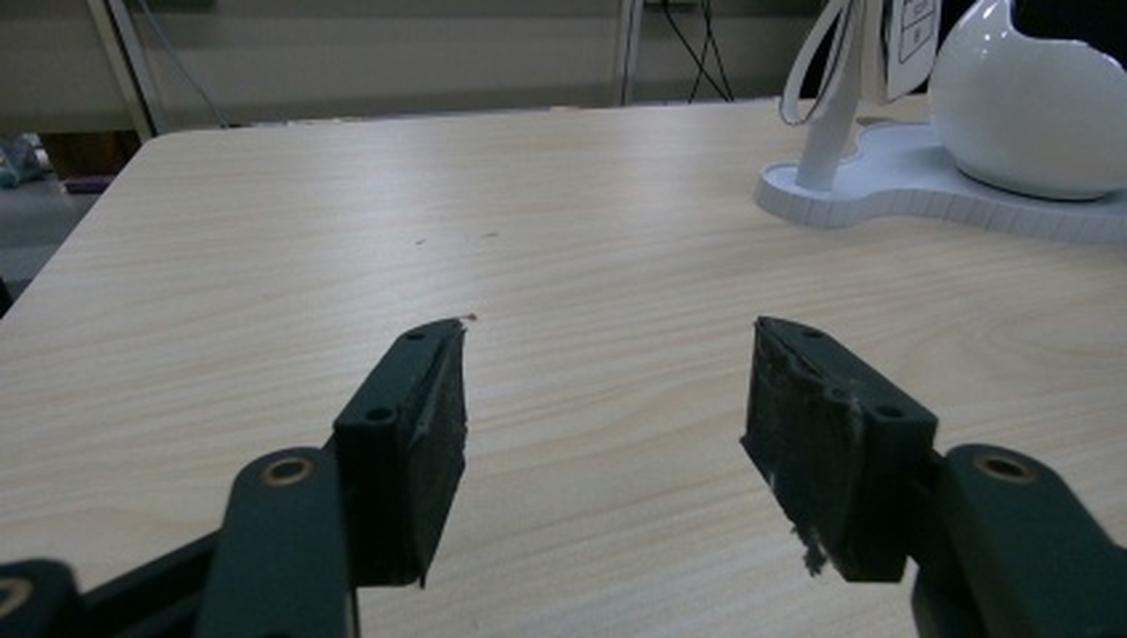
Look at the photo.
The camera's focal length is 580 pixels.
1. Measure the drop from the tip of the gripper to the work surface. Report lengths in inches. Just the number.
2.1
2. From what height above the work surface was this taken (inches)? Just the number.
4.8
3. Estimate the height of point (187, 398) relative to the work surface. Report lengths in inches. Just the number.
0.0
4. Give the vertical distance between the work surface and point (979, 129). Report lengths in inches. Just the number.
1.9
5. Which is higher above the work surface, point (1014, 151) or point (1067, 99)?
point (1067, 99)
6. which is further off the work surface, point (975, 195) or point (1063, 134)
point (1063, 134)
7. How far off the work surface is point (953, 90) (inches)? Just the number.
2.5
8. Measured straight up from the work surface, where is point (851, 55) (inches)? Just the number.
3.2
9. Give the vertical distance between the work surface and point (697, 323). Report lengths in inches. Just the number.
0.0
